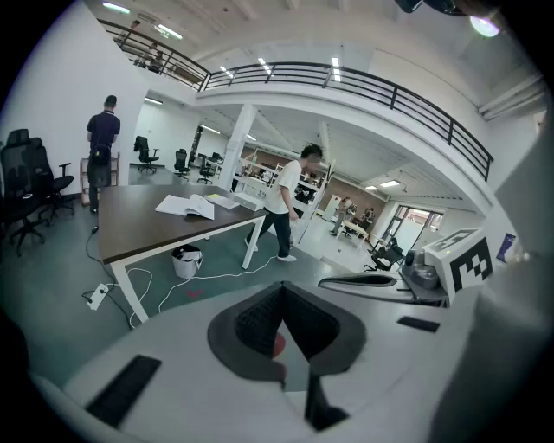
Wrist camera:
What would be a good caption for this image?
A gripper's-eye view of a busy open workspace beneath a curved balcony.
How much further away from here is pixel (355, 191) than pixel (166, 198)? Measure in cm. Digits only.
471
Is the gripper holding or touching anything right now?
Nothing that can be seen.
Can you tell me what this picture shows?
A fisheye view from a gripper shows a large indoor workspace with a dark-topped table, office chairs, a few people and a railed upper level.
